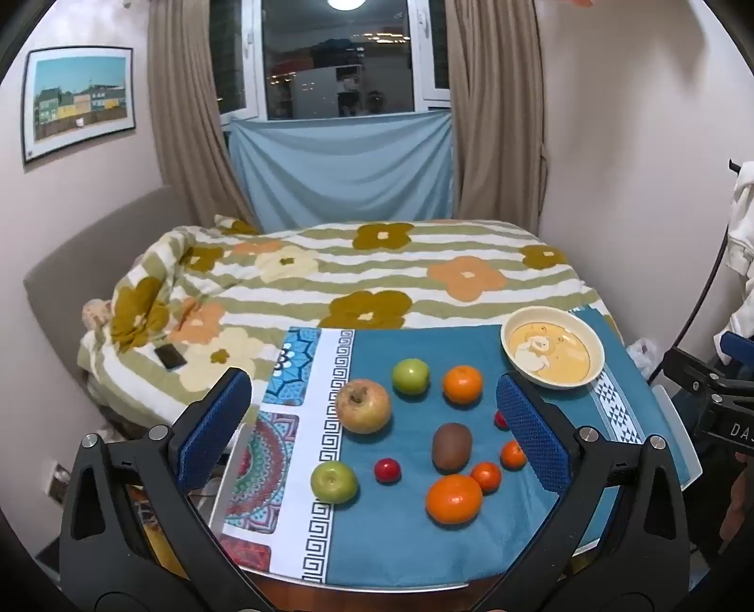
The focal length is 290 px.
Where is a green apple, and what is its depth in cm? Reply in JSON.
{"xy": [409, 373], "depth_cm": 38.3}
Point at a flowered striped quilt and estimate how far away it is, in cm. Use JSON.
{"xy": [224, 292], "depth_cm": 102.1}
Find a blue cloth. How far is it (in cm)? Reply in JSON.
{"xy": [305, 173], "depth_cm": 156.6}
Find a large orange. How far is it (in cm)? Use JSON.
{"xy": [454, 498], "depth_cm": 22.5}
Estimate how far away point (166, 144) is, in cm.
122.5
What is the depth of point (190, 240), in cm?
122.8
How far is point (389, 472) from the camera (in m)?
0.279
